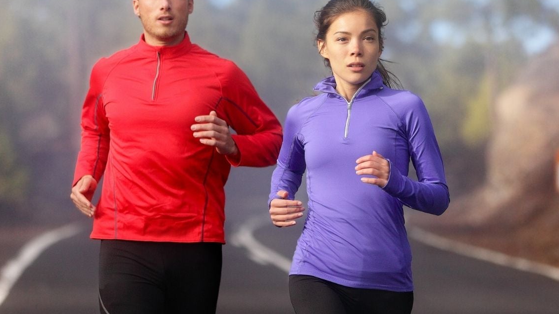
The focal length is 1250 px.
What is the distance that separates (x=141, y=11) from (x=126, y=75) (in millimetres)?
286

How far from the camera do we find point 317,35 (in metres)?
5.09

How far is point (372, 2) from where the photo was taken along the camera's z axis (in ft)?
16.3

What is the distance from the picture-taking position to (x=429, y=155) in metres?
4.75

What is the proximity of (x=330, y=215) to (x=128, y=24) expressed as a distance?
64.6 meters

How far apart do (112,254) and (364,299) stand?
1.20 meters

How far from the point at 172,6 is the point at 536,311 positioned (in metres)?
10.1

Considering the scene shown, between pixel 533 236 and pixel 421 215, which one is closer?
pixel 533 236

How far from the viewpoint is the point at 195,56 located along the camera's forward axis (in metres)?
5.50

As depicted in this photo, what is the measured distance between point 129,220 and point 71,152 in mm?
57541

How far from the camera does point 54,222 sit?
41.2 metres

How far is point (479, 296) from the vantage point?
53.6ft

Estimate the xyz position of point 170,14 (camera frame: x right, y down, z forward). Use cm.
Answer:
(-47, -61, 537)

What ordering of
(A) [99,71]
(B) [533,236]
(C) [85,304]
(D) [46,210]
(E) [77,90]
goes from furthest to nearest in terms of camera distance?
(E) [77,90] → (D) [46,210] → (B) [533,236] → (C) [85,304] → (A) [99,71]

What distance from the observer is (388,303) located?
470 cm

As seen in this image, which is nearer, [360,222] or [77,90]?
[360,222]

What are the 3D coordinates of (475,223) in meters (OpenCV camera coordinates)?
(6.84, 2.32, 43.46)

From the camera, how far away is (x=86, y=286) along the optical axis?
16640mm

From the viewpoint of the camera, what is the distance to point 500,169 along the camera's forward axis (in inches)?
1860

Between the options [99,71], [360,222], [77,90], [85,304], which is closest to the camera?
[360,222]

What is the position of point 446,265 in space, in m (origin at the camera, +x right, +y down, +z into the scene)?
(3.04, 1.98, 22.69)

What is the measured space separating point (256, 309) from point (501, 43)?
6428 cm

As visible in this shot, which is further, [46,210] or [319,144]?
[46,210]
